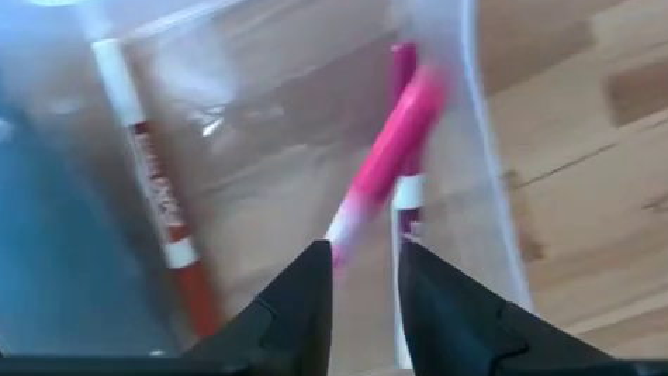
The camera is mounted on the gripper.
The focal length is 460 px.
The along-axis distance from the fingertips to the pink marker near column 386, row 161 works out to 0.051 m.
